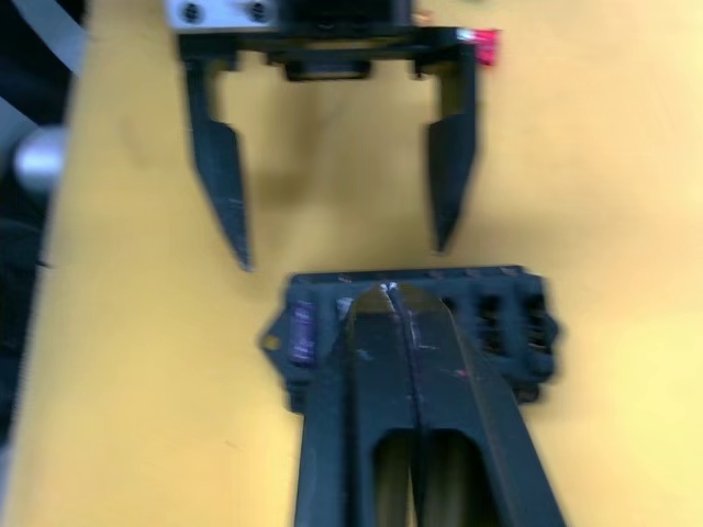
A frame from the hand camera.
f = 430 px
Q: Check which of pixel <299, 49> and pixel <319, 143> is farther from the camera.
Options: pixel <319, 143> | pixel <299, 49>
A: pixel <319, 143>
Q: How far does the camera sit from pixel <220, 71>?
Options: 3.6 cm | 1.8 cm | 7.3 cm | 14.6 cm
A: 14.6 cm
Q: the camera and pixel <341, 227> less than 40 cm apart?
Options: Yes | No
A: Yes
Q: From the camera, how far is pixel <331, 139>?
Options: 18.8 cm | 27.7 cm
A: 18.8 cm
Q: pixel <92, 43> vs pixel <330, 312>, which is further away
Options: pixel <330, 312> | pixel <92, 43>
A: pixel <92, 43>
